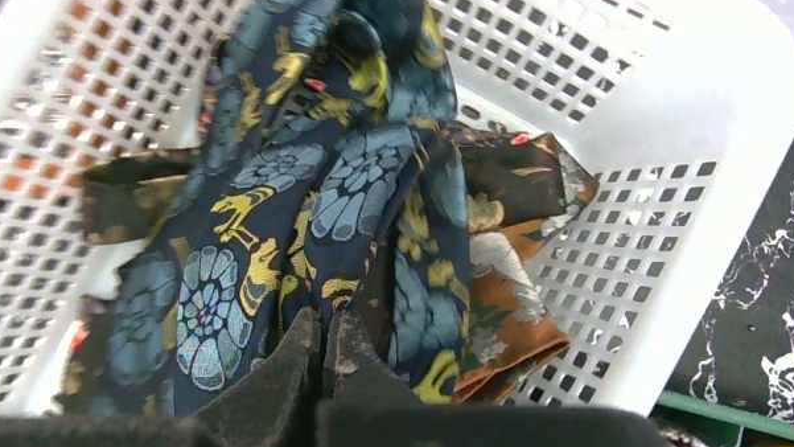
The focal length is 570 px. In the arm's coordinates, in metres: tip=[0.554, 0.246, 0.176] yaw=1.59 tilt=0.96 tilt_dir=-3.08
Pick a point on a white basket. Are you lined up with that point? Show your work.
White basket: pixel (614, 52)
Where the gripper would land, going straight down: (357, 312)
Gap right in the picture ≈ 0.111 m
Gap up in the picture ≈ 0.108 m
Picture right, in the arm's axes = (cos(yaw), sin(yaw)) = (cos(1.59), sin(1.59)) = (-0.019, 1.000)
Picture up, in the arm's axes = (-sin(yaw), cos(yaw)) = (-1.000, -0.019)
Move = gap right × picture right + gap up × picture up = 0.111 × (-0.019, 1.000) + 0.108 × (-1.000, -0.019) = (-0.110, 0.109) m
New position = tip + move = (0.554, 0.246) + (-0.110, 0.109) = (0.444, 0.355) m
Distance to move = √((-0.110)² + 0.109²) = 0.155 m
Lined up (within 0.02 m)? 0.155 ≥ 0.02, so no
